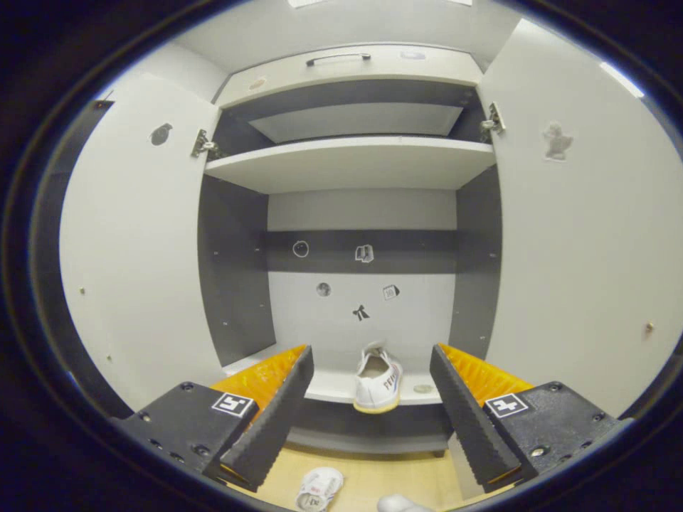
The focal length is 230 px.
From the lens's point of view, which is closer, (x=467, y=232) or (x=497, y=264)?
(x=497, y=264)

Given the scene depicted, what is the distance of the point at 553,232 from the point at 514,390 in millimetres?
174

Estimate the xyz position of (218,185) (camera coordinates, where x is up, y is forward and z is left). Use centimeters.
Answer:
(15.6, 38.1, 24.7)

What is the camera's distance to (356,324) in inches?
22.09

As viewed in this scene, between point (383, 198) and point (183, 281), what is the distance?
18.63 inches

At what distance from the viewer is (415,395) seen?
0.310 metres

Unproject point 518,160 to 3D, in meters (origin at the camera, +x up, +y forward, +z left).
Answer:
(0.132, 0.183, -0.201)

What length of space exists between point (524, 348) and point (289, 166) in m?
0.460

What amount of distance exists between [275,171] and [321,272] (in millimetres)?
301

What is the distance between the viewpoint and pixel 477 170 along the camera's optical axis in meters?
0.316

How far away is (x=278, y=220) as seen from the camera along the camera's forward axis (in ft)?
1.942

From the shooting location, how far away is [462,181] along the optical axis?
40.0 cm

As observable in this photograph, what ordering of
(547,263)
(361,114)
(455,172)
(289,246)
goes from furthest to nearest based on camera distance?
(289,246), (361,114), (455,172), (547,263)

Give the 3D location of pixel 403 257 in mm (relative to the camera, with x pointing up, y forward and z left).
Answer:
(-5, 530, -146)

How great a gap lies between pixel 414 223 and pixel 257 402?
519 mm

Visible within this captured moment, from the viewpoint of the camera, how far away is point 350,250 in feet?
1.826

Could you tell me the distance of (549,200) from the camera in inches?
5.63

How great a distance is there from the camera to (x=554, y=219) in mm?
139

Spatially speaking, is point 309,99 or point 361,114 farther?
point 361,114

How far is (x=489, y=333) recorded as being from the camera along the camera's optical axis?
27.7 cm

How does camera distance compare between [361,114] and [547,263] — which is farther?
[361,114]

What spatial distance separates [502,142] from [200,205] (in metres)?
0.480

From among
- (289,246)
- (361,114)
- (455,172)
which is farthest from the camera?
(289,246)
